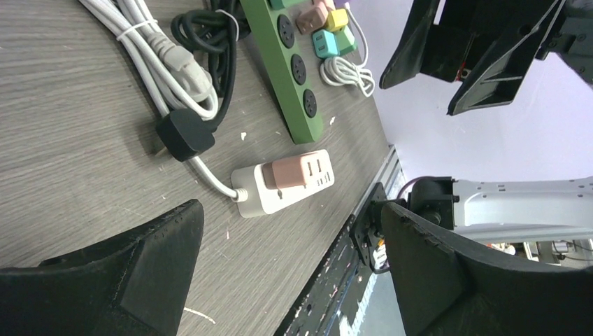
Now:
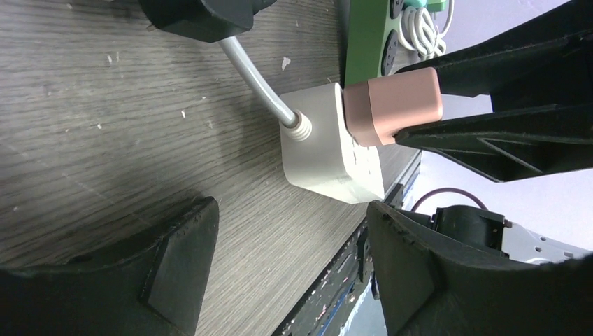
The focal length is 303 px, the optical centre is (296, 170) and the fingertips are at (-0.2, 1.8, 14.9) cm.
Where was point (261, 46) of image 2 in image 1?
[226, 133]
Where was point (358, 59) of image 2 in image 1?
[290, 114]
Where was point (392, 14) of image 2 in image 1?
[299, 82]
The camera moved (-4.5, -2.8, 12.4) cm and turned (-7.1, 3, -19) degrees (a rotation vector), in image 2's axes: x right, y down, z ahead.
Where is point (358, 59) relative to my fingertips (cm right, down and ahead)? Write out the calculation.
Same point in image 1: (290, 114)
Lens distortion: small
Corrected for the turn = (290, 114) rotated by (7.1, -3, 19) degrees = (299, 73)
Disparity in x = 299 − 358 = -59 px
Pixels from centre = 299 − 296 = 3 px
Depth = (focal length × move right − pixels from centre × move ahead) ÷ disparity = (303 × (-4.5) − 3 × 12.4) ÷ (-59) = (-1363.5 − 37.2) ÷ (-59) = -1400.7 ÷ (-59) = 23.7 cm
Right of the camera = (x − centre x) × depth ÷ focal length = (358 − 296) × 23.7 ÷ 303 = 4.8 cm
Down from the camera = (y − centre y) × depth ÷ focal length = (59 − 170) × 23.7 ÷ 303 = -8.7 cm
From the fingertips = (right, down, depth) − fingertips = (4.8, -8.7, 23.7) − (-0.2, 1.8, 14.9) = (5.0, -10.5, 8.8) cm
Between the fingers? no
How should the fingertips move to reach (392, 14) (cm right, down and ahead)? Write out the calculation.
Same point in image 1: (299, 82)
Lens distortion: small
Corrected for the turn = (299, 82) rotated by (7.1, -3, 19) degrees = (319, 44)
Disparity in x = 319 − 392 = -73 px
Pixels from centre = 319 − 296 = 23 px
Depth = (focal length × move right − pixels from centre × move ahead) ÷ disparity = (303 × (-4.5) − 23 × 12.4) ÷ (-73) = (-1363.5 − 285.2) ÷ (-73) = -1648.7 ÷ (-73) = 22.6 cm
Right of the camera = (x − centre x) × depth ÷ focal length = (392 − 296) × 22.6 ÷ 303 = 7.2 cm
Down from the camera = (y − centre y) × depth ÷ focal length = (14 − 170) × 22.6 ÷ 303 = -11.6 cm
From the fingertips = (right, down, depth) − fingertips = (7.2, -11.6, 22.6) − (-0.2, 1.8, 14.9) = (7.4, -13.4, 7.7) cm
Between the fingers? no
